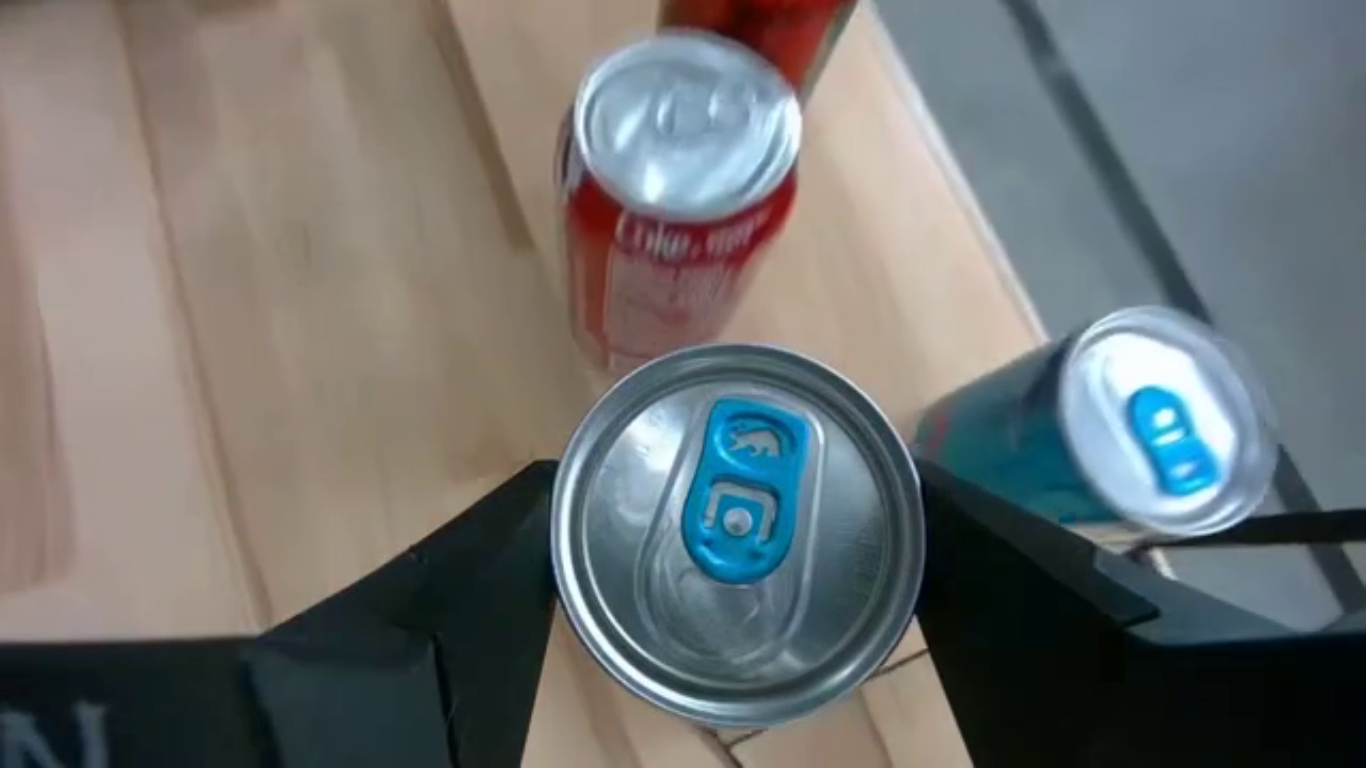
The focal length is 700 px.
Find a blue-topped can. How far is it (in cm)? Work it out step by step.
Position in the image: (1113, 434)
Edges: (1051, 345), (1142, 533)
Span in the image = sqrt((1142 - 1051)**2 + (533 - 345)**2) = 209 px
Real span ~ 4.5 cm
Depth = focal length * real span / span in the image = 700 * 4.5 / 209 = 15.1 cm
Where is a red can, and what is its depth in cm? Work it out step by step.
Position in the image: (679, 139)
Edges: (562, 194), (785, 213)
Span in the image = sqrt((785 - 562)**2 + (213 - 194)**2) = 224 px
Real span ~ 5.7 cm
Depth = focal length * real span / span in the image = 700 * 5.7 / 224 = 17.8 cm
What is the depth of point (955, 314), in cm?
30.9
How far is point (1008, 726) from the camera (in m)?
0.077
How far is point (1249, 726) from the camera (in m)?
0.049
